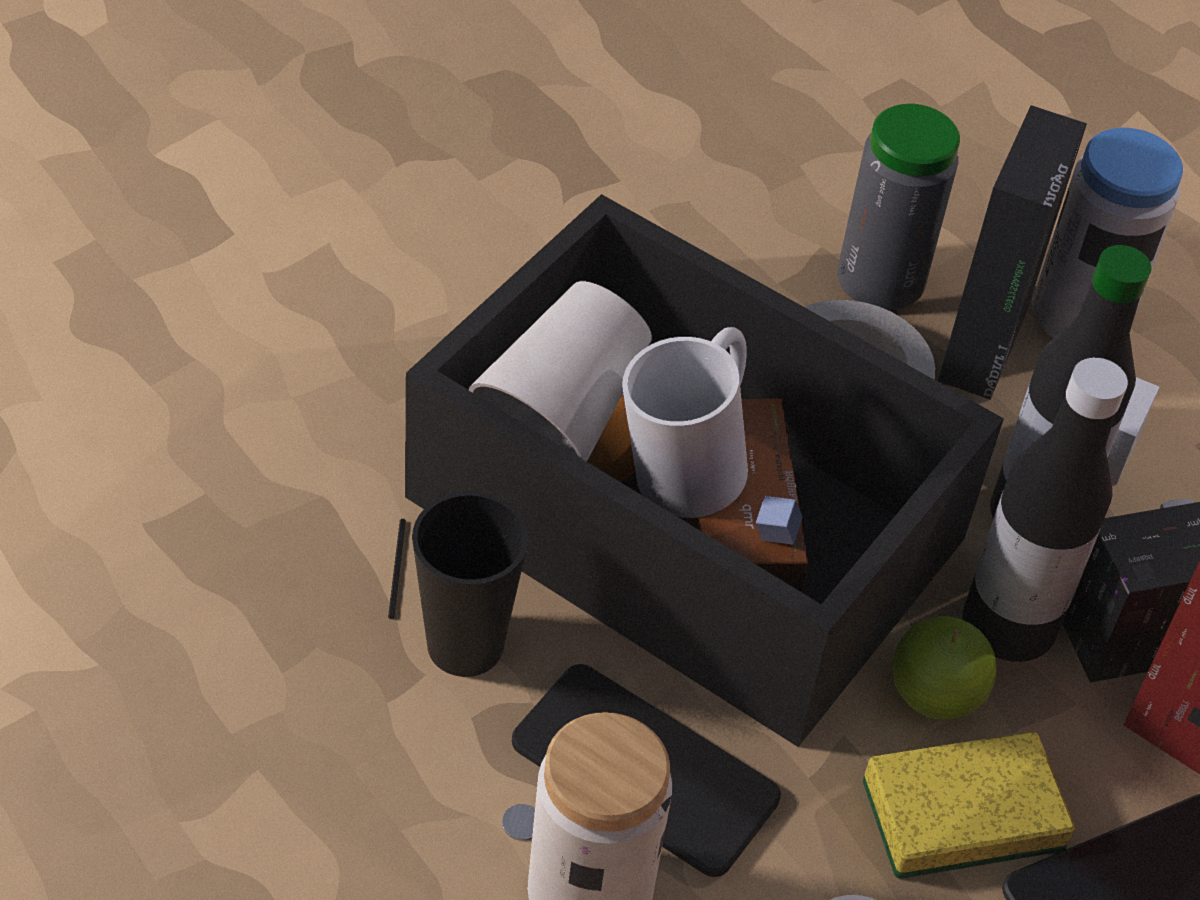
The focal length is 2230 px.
distance from camera to the point at (26, 839)? Reply in plain English. -> Along the camera's viewing axis, the point at (26, 839) is 1.25 metres out.
How far away does the point at (978, 628) sit from the point where this was shot? Reply in plain English. -> The point at (978, 628) appears at a camera distance of 1.37 metres.
Quick one: depth of the point at (493, 441)? Reply in plain English. -> The depth at the point at (493, 441) is 1.32 metres.
What's the spatial distance between the coin at (519, 822) and the cup at (470, 553)? Reply in plain English. -> The real-world distance between the coin at (519, 822) and the cup at (470, 553) is approximately 0.16 metres.
In this image, which is closer: the point at (904, 339) or the coin at (519, 822)? Reply in plain English. -> In the comparison between the point at (904, 339) and the coin at (519, 822), the closer to the camera is the coin at (519, 822).
How far off is the point at (592, 690) from whoever took this picture? Reply in plain English. -> The point at (592, 690) appears at a camera distance of 1.33 metres.
